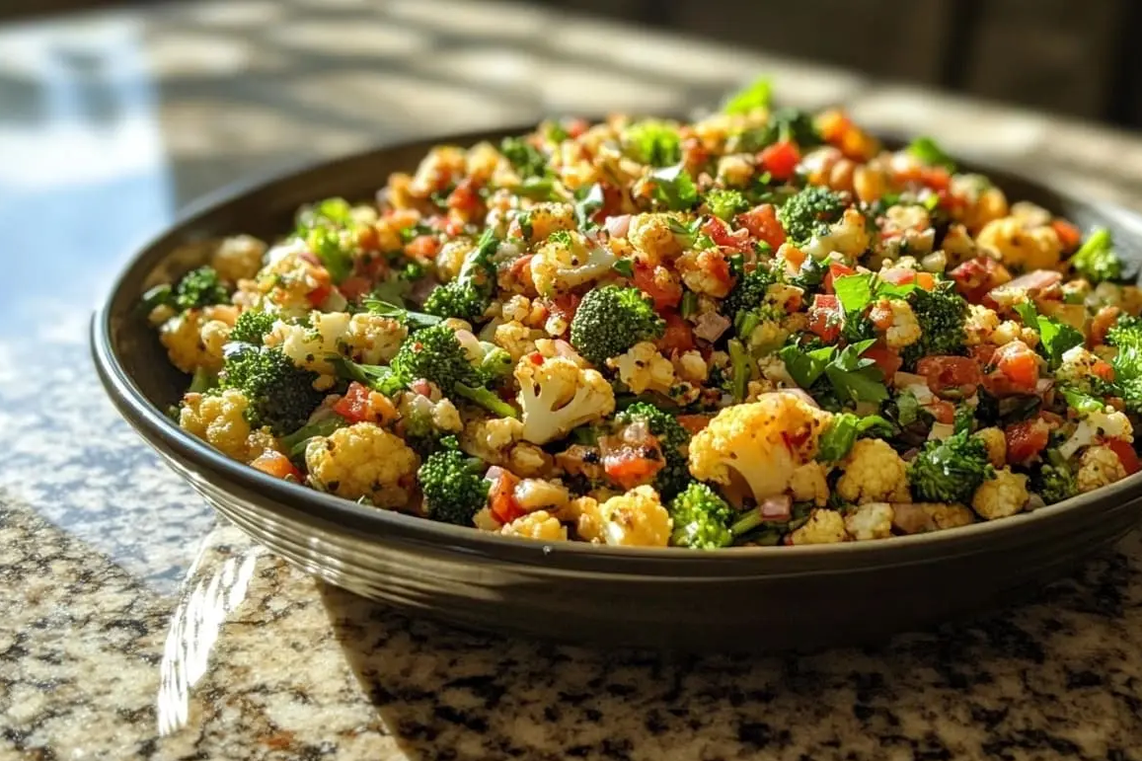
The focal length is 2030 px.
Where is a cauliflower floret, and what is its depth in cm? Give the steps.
Pixel: (757, 443)
Edges: (691, 469), (829, 416)
Size in the image = √((829 − 691)² + (469 − 416)²) = 148 px
Real size ≈ 3.5 cm
Distance from the camera = focal length × real size ÷ size in the image = 2030 × 3.5 ÷ 148 = 48.0 cm
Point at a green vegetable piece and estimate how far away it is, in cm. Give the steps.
Pixel: (270, 387)
Edges: (227, 355), (309, 416)
Size in the image = √((309 − 227)² + (416 − 355)²) = 102 px
Real size ≈ 2.6 cm
Distance from the camera = focal length × real size ÷ size in the image = 2030 × 2.6 ÷ 102 = 51.7 cm
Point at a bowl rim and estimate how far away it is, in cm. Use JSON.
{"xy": [625, 556], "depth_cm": 43.7}
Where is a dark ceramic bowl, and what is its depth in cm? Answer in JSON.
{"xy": [670, 578], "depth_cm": 43.8}
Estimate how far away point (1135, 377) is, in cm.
53.7
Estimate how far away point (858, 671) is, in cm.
50.2
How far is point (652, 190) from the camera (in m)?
0.583
